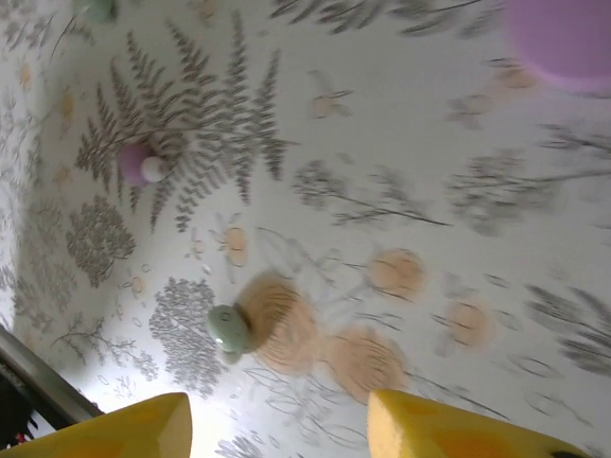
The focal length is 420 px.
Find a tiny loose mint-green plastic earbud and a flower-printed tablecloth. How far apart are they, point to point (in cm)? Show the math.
Tiny loose mint-green plastic earbud: at (229, 327), depth ≈ 17.9 cm
Flower-printed tablecloth: at (409, 179), depth ≈ 13.6 cm
Offset in the image plane ≈ 8.5 cm
Depth offset = 17.9 - 13.6 = 4.3 cm
Total distance = sqrt(offset in the image plane^2 + depth offset^2) = sqrt(8.5^2 + 4.3^2) = 9.5 cm
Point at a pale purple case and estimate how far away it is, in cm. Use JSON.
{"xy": [569, 37], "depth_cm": 10.5}
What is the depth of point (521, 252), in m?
0.119
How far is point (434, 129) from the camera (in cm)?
12.9
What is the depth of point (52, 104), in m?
0.264
